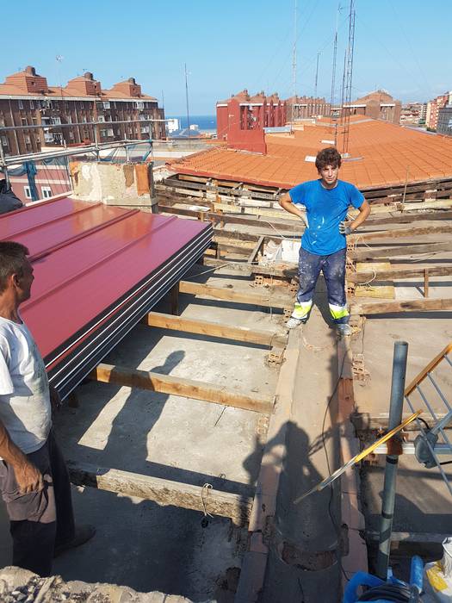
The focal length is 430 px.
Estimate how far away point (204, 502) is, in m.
2.878
